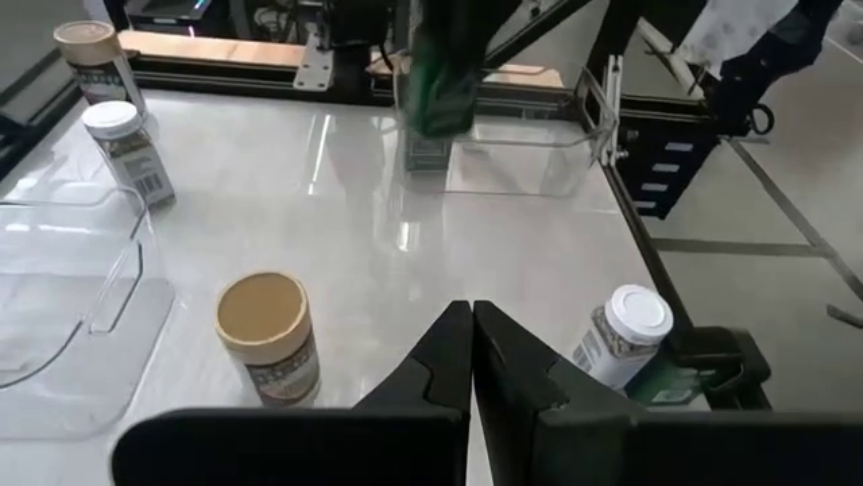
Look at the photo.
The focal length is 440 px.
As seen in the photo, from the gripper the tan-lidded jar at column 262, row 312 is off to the left.
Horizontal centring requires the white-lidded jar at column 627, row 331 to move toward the left.
